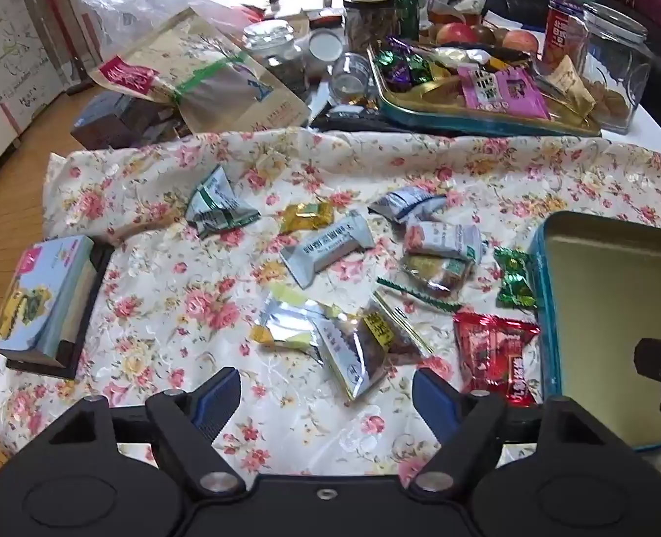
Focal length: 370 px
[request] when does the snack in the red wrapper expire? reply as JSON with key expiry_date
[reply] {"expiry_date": null, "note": "can't tell from the photo"}
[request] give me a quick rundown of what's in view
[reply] A floral cloth has a scatter of wrapped snacks and candies on it, with a gold-coloured tray on the right and a box or book on the left. Behind it are glass jars, a filled tray and a large packaging bag. Black gripper jaws show at the bottom edge.
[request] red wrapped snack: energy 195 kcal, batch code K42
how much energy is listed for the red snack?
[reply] 195 kcal
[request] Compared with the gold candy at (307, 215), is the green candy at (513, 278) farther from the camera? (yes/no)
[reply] No
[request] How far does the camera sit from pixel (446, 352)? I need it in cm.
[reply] It's roughly 25.2 centimeters from the lens.
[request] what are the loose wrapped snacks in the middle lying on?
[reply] a floral cloth
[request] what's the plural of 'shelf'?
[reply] shelves
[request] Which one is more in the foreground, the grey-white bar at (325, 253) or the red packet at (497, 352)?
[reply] The closer one is the red packet.
